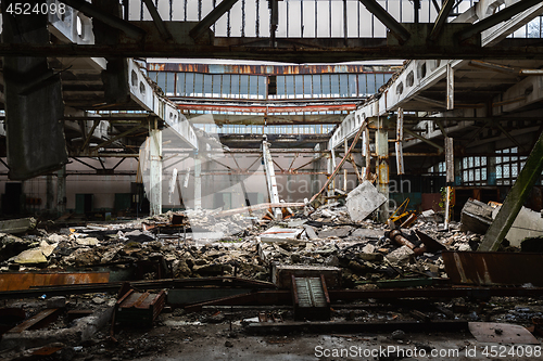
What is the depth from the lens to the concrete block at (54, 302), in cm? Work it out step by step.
Edges: (46, 302), (65, 301)
True span across the view ~ 23.4 cm
Span in the image = sqrt((65 - 46)**2 + (302 - 301)**2) = 19 px
Focal length ~ 330 px
Distance from the camera = focal length * true span / span in the image = 330 * 23.4 / 19 = 406.4 cm
